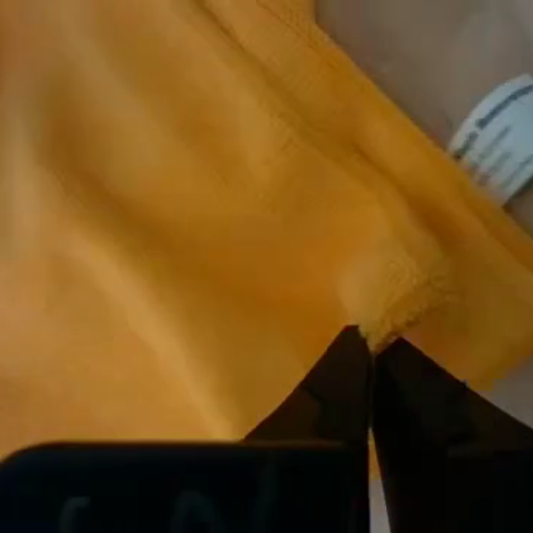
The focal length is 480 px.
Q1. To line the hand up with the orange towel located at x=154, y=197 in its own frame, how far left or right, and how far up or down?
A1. left by 66 millimeters, up by 26 millimeters

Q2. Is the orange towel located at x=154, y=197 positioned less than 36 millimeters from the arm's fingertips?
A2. no

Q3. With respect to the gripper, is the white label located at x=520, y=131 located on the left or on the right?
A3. right

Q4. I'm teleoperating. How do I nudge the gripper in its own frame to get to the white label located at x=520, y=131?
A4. right by 33 millimeters, up by 48 millimeters, forward by 16 millimeters

